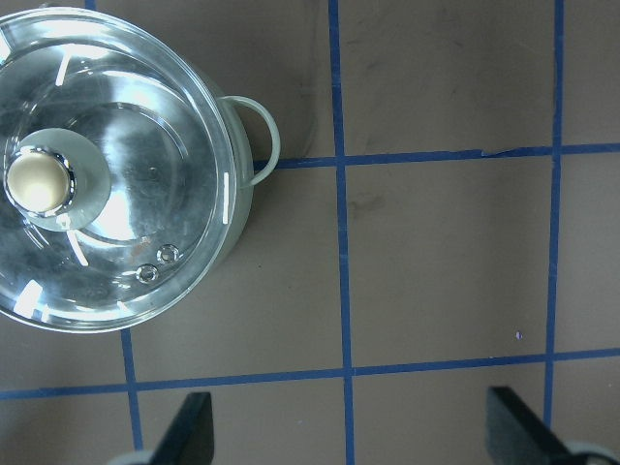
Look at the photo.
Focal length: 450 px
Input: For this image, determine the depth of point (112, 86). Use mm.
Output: 377
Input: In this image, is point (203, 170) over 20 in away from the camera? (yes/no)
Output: No
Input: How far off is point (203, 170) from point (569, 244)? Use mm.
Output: 402
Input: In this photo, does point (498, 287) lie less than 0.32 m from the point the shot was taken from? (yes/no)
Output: No
